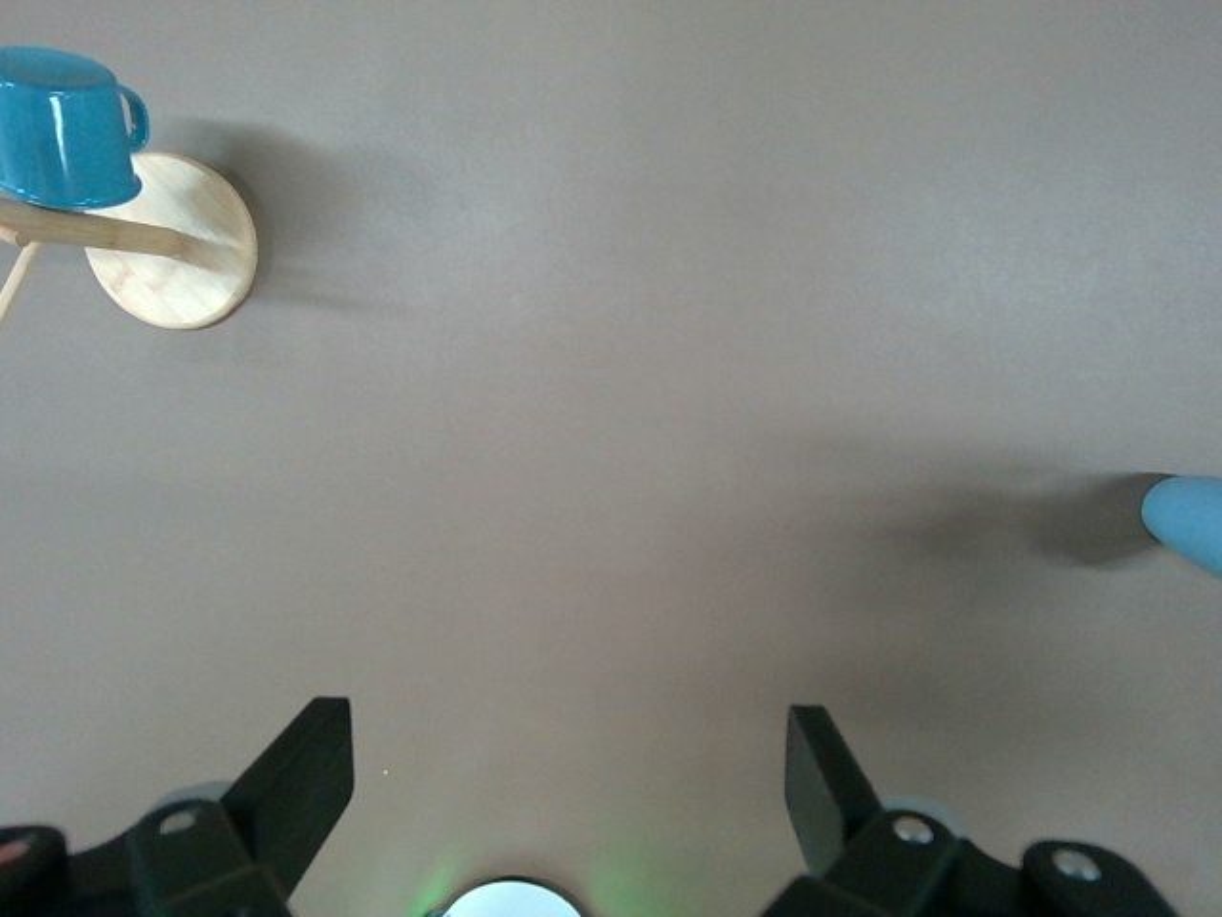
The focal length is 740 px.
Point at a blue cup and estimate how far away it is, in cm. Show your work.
Position in the image: (69, 142)
Edges: (74, 54), (74, 209)
Size in pixels = 209 - 54 = 155 px
Physical size ~ 8.9 cm
Distance = focal length * physical size / size in pixels = 740 * 8.9 / 155 = 42.5 cm
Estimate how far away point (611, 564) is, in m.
0.621
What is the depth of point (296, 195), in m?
0.565
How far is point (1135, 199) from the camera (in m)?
0.555
